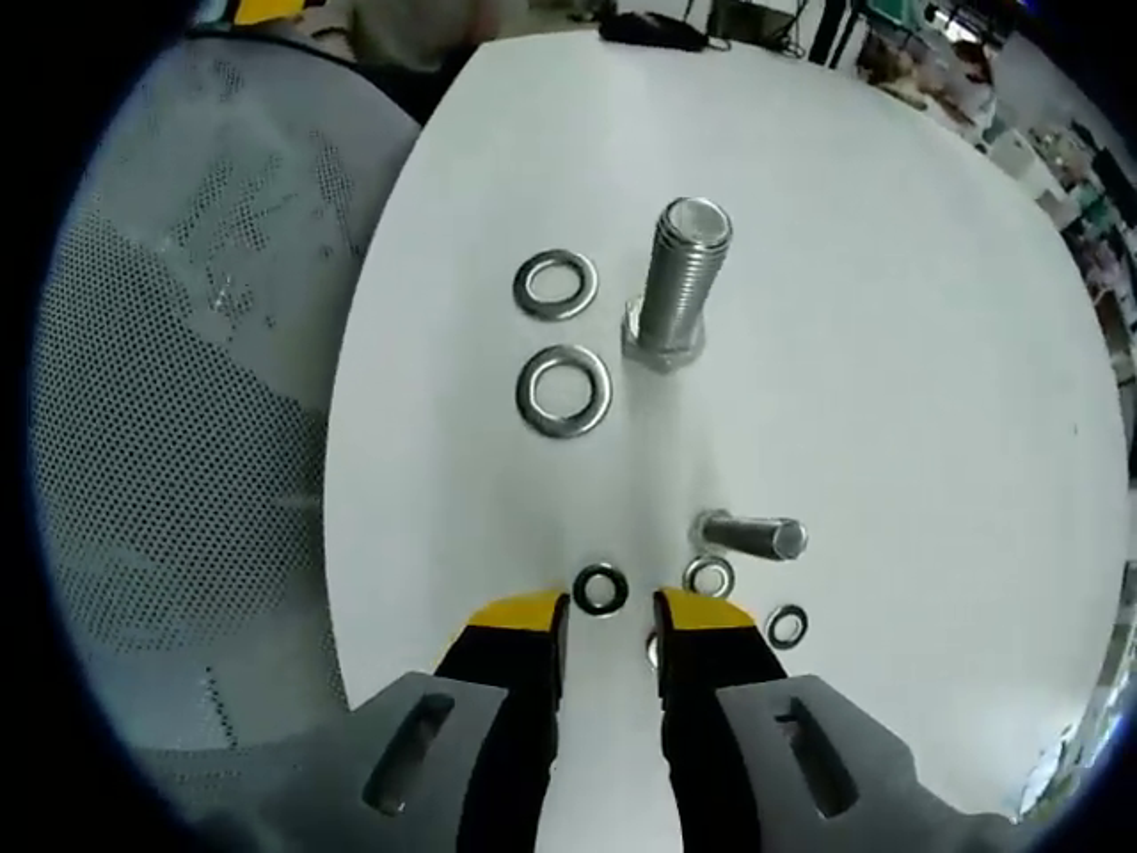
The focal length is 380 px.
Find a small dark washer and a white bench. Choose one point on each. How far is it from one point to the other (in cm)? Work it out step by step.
Small dark washer: pixel (601, 589), depth ≈ 12.7 cm
White bench: pixel (889, 283), depth ≈ 15.4 cm
Offset across the image ≈ 21.9 cm
Depth offset = 15.4 - 12.7 = 2.7 cm
Distance = √(offset across the image² + depth offset²) = √(21.9² + 2.7²) = 22.1 cm
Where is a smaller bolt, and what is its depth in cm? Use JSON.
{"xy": [752, 534], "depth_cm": 8.2}
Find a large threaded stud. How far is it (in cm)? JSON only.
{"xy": [679, 281], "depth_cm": 9.6}
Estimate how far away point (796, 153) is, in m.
0.180
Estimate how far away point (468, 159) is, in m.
0.183
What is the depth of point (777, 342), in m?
0.146
